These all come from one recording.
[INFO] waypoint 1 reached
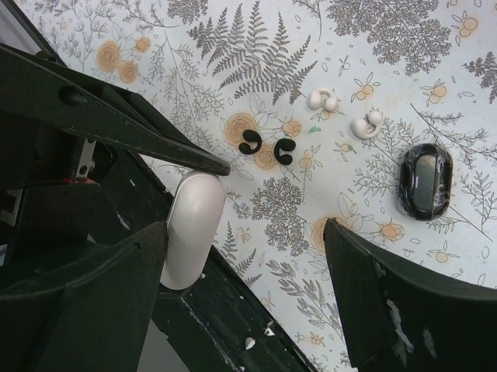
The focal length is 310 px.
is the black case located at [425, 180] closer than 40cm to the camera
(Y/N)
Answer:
Y
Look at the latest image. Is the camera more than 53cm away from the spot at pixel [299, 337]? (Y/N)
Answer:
N
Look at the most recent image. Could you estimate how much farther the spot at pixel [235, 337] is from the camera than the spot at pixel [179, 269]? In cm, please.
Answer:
18.9cm
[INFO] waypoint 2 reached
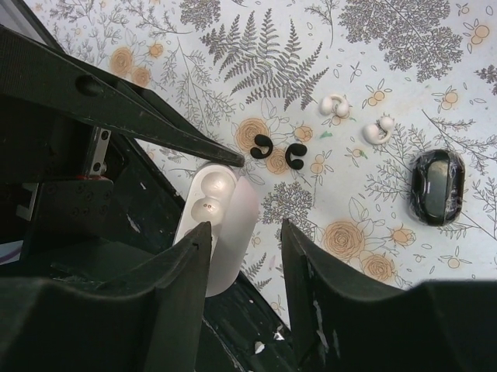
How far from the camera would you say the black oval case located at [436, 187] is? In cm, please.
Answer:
25.5cm
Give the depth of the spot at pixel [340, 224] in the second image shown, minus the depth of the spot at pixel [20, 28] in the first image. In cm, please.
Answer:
-14.7cm
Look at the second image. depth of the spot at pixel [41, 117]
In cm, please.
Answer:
13.6cm
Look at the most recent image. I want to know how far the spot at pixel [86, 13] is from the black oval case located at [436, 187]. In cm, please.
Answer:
49.1cm
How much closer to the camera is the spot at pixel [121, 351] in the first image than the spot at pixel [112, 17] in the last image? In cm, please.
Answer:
31.3cm
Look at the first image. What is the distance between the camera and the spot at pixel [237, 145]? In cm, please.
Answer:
33.7cm
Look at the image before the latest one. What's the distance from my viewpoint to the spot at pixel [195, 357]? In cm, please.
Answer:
36.2cm
